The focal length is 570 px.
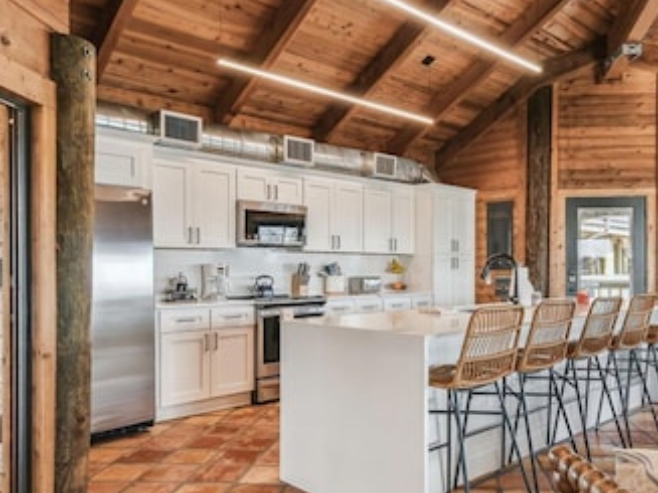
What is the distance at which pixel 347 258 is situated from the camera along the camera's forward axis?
725cm

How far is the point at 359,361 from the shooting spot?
2.86 metres

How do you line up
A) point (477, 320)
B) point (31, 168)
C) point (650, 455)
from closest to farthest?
point (650, 455)
point (477, 320)
point (31, 168)

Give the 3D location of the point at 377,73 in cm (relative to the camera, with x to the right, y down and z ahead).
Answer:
(57, -192, 643)

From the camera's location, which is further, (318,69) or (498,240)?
(498,240)

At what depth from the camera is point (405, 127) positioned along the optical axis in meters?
7.79

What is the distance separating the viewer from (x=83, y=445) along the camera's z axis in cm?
324

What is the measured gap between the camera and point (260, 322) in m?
5.41

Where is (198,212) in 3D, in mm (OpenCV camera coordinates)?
(-1172, -311, 5497)

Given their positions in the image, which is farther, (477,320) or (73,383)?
(73,383)

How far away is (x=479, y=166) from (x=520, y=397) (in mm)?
5519

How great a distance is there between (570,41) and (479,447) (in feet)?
18.6

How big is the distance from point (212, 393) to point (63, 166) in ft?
8.45

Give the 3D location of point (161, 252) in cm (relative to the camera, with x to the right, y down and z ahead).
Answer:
(-153, 6, 563)

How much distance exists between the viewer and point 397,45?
242 inches

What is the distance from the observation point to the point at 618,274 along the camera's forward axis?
6.94 m

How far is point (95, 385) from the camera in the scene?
171 inches

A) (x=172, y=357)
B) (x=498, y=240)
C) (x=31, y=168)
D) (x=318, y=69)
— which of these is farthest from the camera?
(x=498, y=240)

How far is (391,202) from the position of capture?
725 centimetres

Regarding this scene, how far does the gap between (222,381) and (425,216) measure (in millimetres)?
3566

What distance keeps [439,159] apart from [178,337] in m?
5.10

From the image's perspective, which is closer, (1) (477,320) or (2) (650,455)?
(2) (650,455)

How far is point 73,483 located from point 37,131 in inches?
72.8
